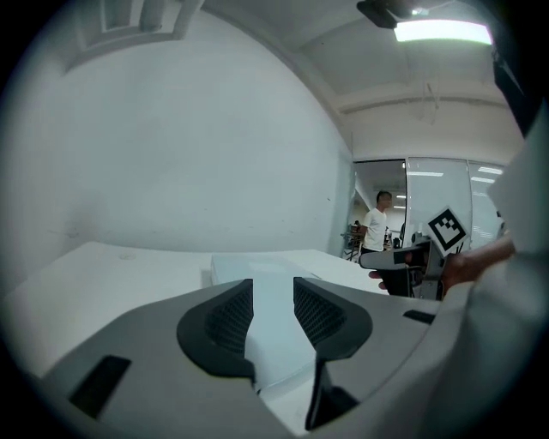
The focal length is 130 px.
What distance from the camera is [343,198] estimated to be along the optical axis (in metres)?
1.78

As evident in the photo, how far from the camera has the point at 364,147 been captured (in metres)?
1.74

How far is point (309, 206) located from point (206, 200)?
896 millimetres

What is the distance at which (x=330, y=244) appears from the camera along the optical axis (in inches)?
66.15

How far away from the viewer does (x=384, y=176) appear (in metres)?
3.22

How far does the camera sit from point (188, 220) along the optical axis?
0.56 m

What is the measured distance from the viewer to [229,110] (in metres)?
0.57

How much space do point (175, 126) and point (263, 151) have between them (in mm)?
516

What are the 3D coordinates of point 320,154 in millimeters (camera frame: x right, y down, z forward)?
(475, -648, 1214)

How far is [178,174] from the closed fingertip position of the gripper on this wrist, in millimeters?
637

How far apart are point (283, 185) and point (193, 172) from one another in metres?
0.60

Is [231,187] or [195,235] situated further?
[231,187]

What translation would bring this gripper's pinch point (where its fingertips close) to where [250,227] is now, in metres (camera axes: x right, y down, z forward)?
(-0.158, 0.009, 0.689)

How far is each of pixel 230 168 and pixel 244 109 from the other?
0.39 m

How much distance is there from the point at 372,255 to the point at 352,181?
219.0cm

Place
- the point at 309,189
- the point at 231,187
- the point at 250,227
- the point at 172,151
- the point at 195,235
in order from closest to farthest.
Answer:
1. the point at 172,151
2. the point at 195,235
3. the point at 231,187
4. the point at 250,227
5. the point at 309,189

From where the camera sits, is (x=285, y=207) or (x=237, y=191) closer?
(x=237, y=191)

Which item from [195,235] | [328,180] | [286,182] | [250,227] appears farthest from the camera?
[328,180]

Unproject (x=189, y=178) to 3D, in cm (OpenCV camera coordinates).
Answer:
(-39.7, -18.3, 53.1)

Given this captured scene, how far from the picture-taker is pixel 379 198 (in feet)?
5.06

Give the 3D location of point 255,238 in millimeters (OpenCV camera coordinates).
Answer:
(-124, 139, 838)

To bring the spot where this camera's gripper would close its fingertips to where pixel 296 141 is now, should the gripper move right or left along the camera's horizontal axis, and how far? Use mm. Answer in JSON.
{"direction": "right", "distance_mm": 173}

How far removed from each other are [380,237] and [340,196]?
3.009ft

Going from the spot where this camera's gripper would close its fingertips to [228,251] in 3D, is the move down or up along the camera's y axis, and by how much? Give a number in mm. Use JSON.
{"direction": "down", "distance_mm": 146}

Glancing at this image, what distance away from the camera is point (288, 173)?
0.95 m

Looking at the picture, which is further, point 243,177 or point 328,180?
point 328,180

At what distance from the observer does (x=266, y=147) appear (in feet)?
2.57
